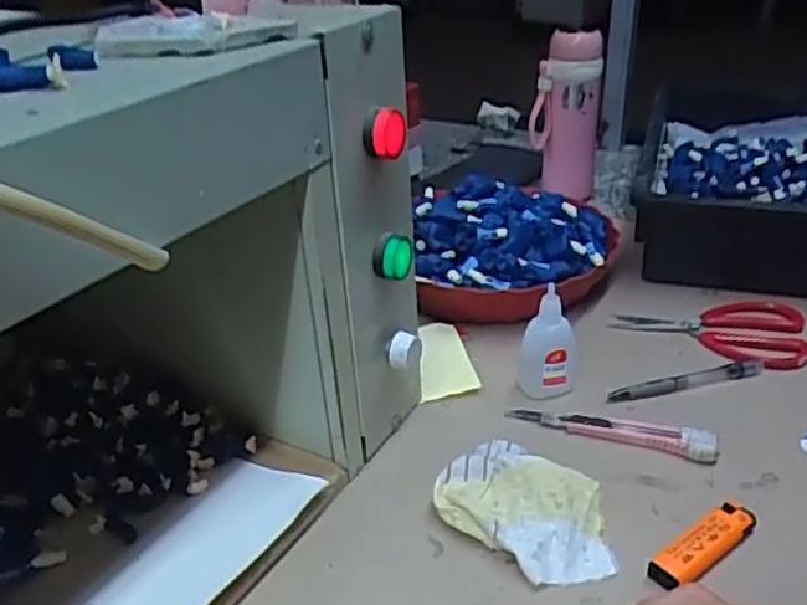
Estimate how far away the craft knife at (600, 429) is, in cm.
56.7
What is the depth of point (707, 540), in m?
0.465
